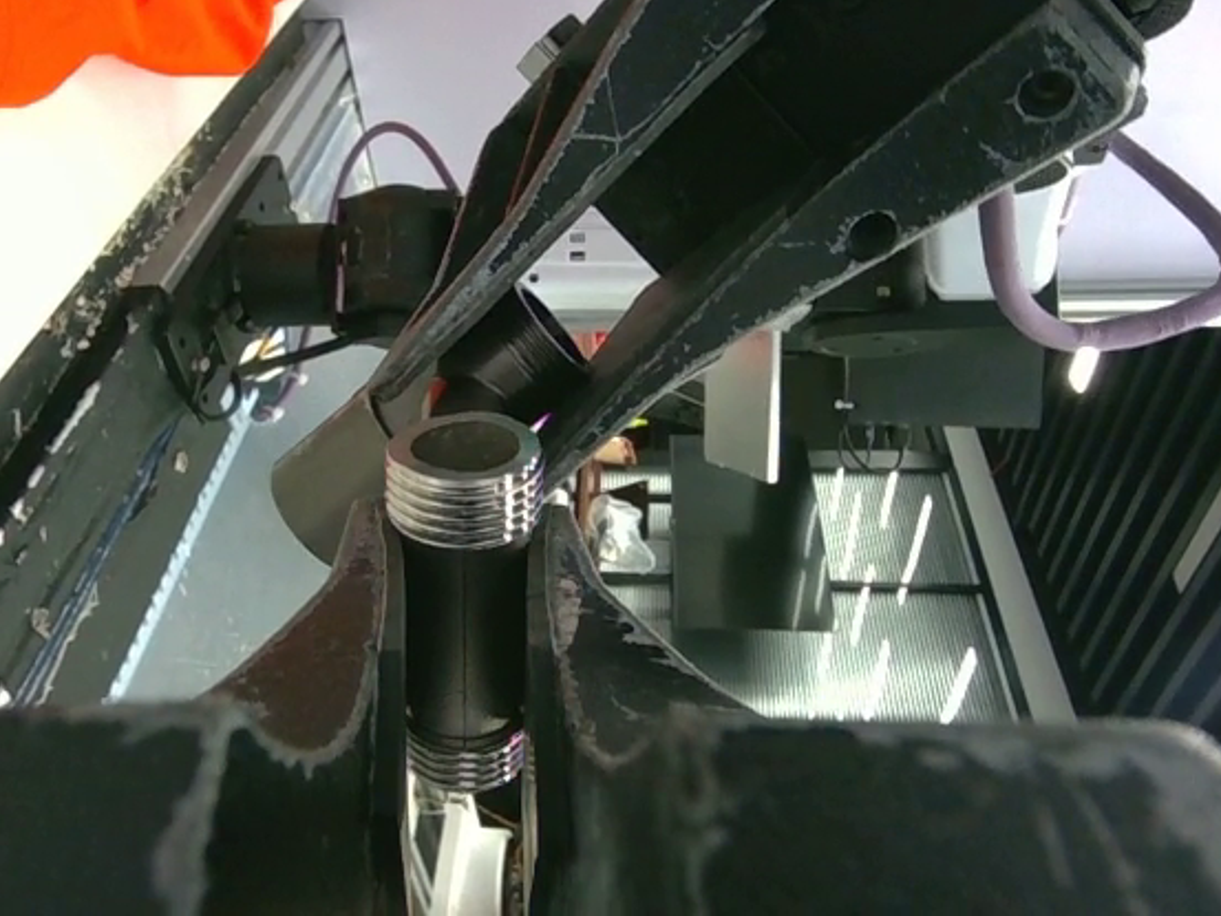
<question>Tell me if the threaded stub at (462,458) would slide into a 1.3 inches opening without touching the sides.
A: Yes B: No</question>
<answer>A</answer>
